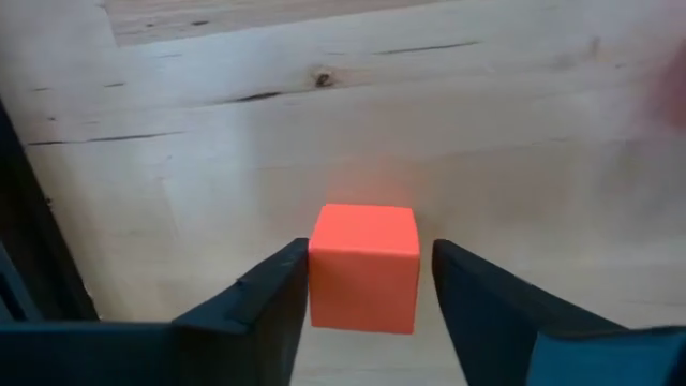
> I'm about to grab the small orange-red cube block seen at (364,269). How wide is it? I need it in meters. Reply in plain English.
It's about 0.030 m across.
